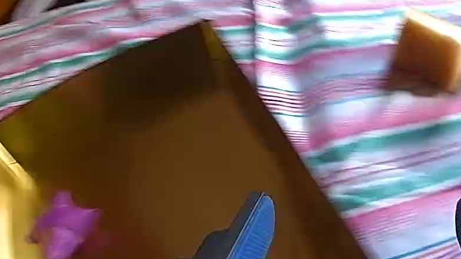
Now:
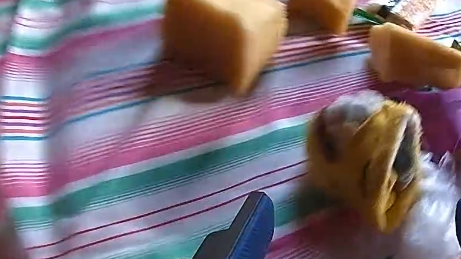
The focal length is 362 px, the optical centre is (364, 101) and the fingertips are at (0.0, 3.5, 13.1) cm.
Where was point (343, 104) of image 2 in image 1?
out of view
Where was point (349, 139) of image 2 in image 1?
out of view
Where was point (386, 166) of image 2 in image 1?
out of view
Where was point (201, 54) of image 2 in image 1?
[424, 65]
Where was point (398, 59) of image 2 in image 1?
out of view
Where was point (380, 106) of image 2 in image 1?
out of view
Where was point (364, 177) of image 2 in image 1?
out of view
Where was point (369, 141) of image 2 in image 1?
out of view
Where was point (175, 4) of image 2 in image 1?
[408, 31]
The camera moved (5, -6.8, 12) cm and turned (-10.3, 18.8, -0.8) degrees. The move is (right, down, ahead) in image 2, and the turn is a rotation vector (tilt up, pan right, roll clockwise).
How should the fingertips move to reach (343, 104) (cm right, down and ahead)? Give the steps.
Match in image 1: out of view, so can't triangulate
Depth by eye ≈ 19.0 cm
Right of the camera = (x - centre x) * depth / focal length = (343 - 364) * 19.0 / 362 = -1.1 cm
Down from the camera = (y - centre y) * depth / focal length = (104 - 101) * 19.0 / 362 = 0.2 cm
Offset = (right, down, depth) - fingertips = (-1.1, 0.2, 19.0) - (0.0, 3.5, 13.1) = (-1.1, -3.3, 5.9) cm
If I closed now, would that point be between the fingertips? no
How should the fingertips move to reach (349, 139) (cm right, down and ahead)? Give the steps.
Match in image 1: out of view, so can't triangulate
Depth by eye ≈ 18.3 cm
Right of the camera = (x - centre x) * depth / focal length = (349 - 364) * 18.3 / 362 = -0.8 cm
Down from the camera = (y - centre y) * depth / focal length = (139 - 101) * 18.3 / 362 = 1.9 cm
Offset = (right, down, depth) - fingertips = (-0.8, 1.9, 18.3) - (0.0, 3.5, 13.1) = (-0.8, -1.6, 5.2) cm
If I closed now, would that point be between the fingertips? no
